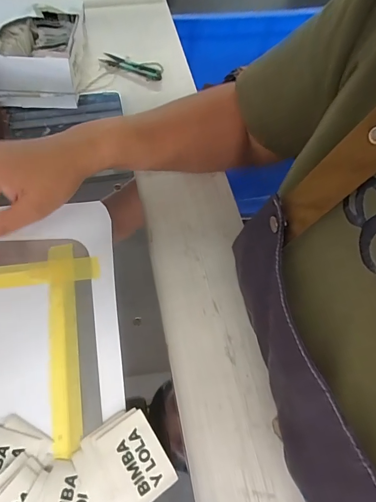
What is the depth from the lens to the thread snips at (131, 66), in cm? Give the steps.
Edge pixels: (100, 61), (162, 73)
Physical size across the line of sight ~ 9.4 cm
Size in pixels = sqrt((162 - 100)**2 + (73 - 61)**2) = 63 px
Focal length ~ 360 px
Depth = focal length * physical size / size in pixels = 360 * 9.4 / 63 = 53.7 cm
